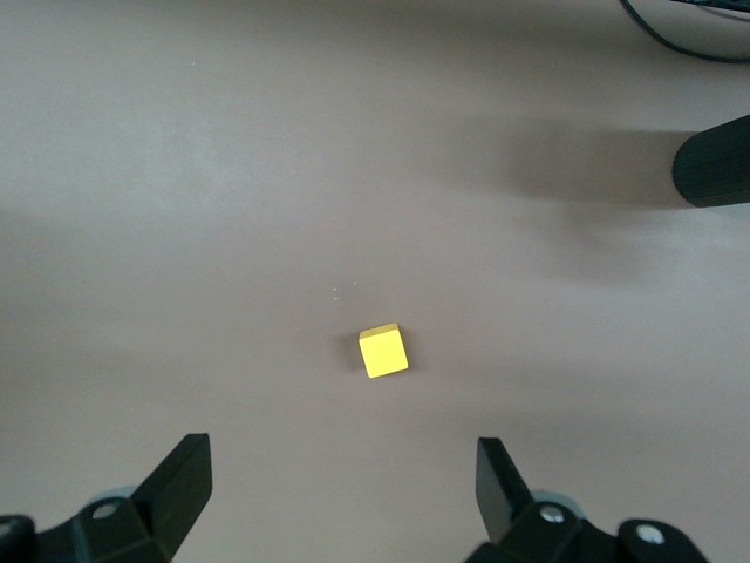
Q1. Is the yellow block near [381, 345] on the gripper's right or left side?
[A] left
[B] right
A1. B

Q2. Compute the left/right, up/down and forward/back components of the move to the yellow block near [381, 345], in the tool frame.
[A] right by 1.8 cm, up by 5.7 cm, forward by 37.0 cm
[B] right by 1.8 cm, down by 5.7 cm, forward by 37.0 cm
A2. B

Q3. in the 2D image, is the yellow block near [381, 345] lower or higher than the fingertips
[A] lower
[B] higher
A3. B

